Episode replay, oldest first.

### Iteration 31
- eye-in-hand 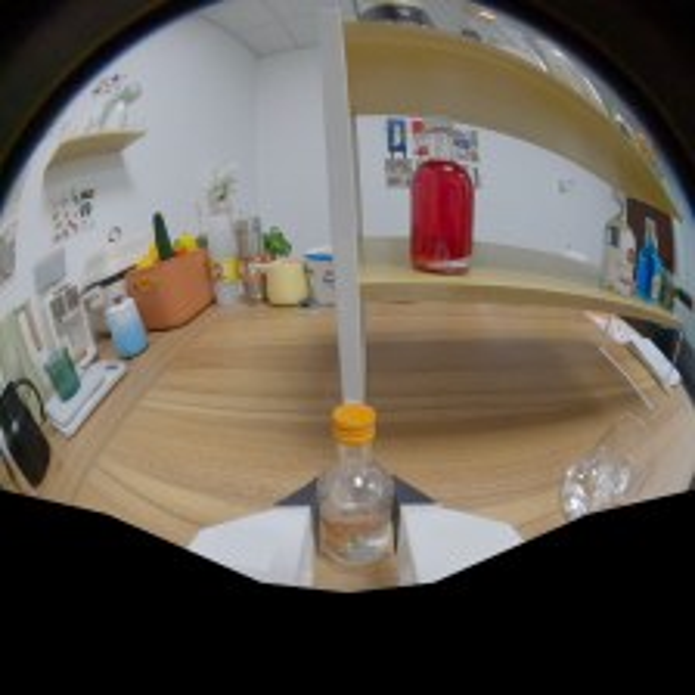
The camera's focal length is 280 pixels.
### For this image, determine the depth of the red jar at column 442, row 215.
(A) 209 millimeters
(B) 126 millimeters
B

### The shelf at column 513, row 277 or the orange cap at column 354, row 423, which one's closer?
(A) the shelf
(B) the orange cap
B


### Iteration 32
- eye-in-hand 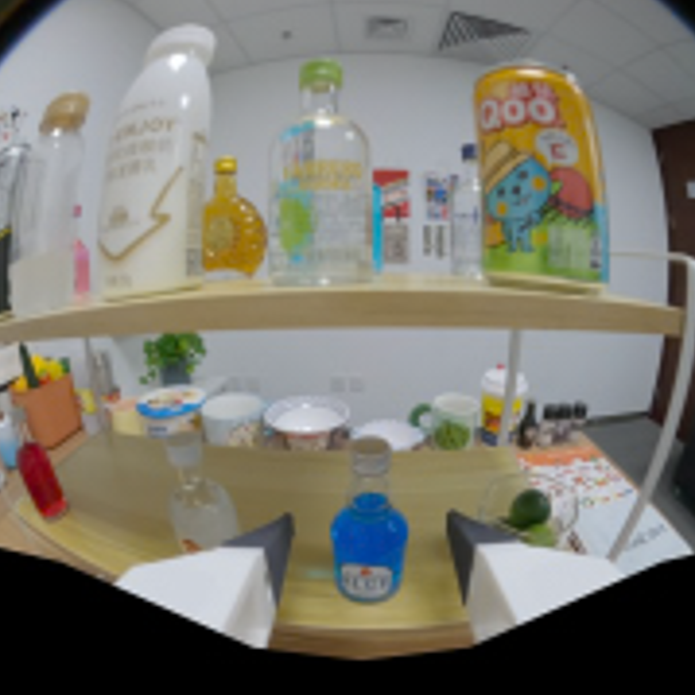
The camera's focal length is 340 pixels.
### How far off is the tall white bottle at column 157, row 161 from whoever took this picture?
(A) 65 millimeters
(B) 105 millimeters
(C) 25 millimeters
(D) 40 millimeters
B

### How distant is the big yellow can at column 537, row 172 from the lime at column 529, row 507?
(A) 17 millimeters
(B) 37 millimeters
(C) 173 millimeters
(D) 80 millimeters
C

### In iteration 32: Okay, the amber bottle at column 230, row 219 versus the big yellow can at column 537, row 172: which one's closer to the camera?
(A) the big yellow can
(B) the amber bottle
A


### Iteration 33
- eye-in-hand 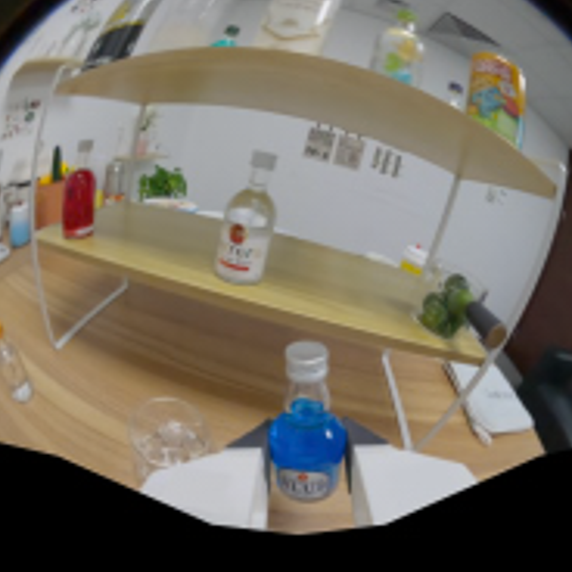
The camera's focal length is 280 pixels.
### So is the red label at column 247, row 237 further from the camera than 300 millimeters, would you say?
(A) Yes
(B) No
B

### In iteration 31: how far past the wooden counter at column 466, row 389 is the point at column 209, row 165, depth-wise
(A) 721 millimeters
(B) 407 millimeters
A

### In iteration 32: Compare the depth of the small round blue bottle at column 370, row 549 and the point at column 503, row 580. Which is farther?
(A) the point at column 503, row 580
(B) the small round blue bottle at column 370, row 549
B

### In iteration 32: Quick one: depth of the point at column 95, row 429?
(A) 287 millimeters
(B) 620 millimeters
B

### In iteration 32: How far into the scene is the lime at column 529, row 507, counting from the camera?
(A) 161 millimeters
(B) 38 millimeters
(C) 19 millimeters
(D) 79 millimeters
A

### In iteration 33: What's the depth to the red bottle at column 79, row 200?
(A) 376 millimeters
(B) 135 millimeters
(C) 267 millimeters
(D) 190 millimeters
D

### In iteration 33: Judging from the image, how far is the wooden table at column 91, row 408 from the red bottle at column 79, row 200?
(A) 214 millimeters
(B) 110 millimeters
A

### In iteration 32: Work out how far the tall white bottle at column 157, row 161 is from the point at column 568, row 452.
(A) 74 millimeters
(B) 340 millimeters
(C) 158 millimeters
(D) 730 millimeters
D

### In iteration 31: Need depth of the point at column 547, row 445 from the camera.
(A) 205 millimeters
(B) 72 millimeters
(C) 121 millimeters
A

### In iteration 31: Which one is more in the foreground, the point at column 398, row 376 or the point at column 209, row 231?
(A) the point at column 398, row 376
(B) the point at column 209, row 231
A

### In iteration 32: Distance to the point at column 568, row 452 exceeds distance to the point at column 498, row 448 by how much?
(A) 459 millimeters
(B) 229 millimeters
B

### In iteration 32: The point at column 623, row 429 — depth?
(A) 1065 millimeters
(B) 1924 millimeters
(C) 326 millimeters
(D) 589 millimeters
B

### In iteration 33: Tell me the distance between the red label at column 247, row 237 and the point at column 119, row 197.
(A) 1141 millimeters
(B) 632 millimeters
B

